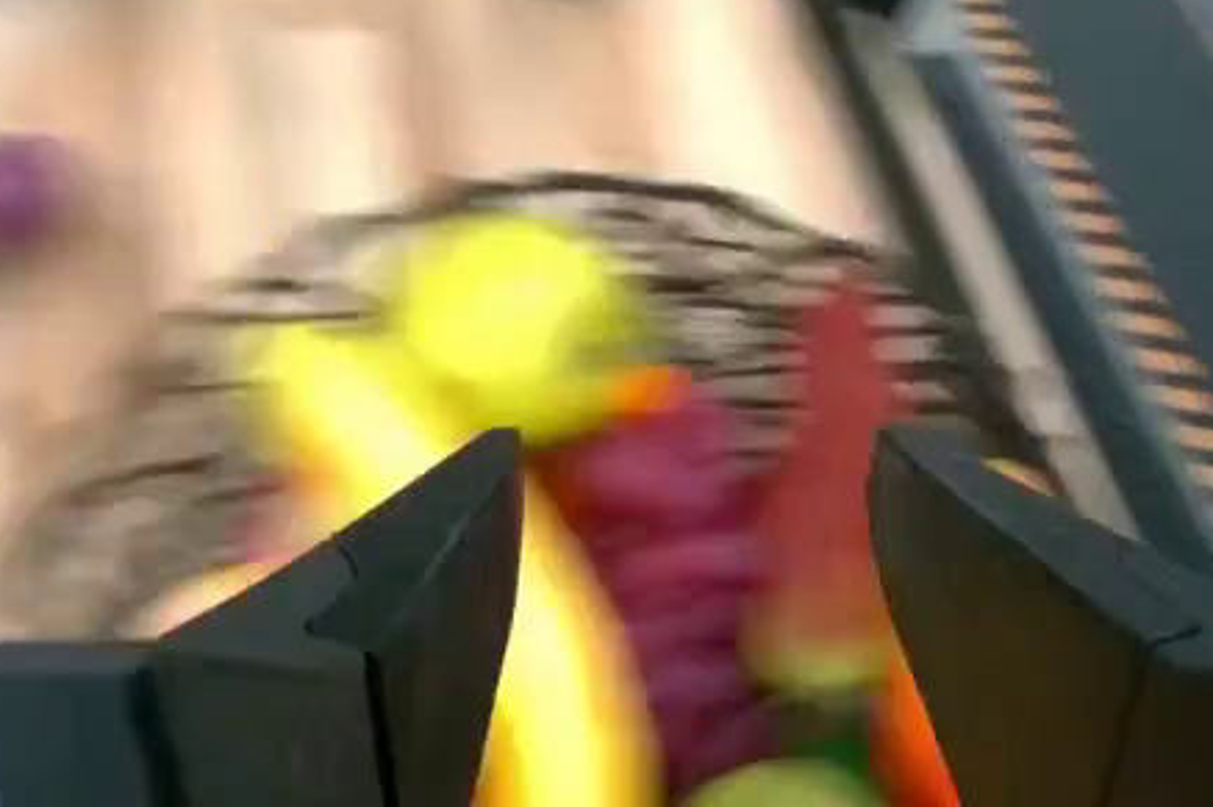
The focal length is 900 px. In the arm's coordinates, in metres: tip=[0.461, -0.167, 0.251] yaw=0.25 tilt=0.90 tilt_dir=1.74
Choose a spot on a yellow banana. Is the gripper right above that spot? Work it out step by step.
Yellow banana: pixel (365, 431)
Spot straight below the gripper: (601, 642)
Offset right in the picture ~ -0.059 m
Offset up in the picture ~ 0.045 m
Picture right, in the arm's axes = (cos(yaw), sin(yaw)) = (cos(0.25), sin(0.25)) = (0.969, 0.247)
Picture up, in the arm's axes = (-sin(yaw), cos(yaw)) = (-0.247, 0.969)
Move = offset right * picture right + offset up * picture up = -0.059 * (0.969, 0.247) + 0.045 * (-0.247, 0.969) = (-0.068, 0.029) m
Target = tip + move = (0.461, -0.167) + (-0.068, 0.029) = (0.393, -0.138) m
Distance to move = sqrt((-0.068)**2 + 0.029**2) = 0.074 m
Lined up (within 0.02 m)? 0.074 >= 0.02, so no
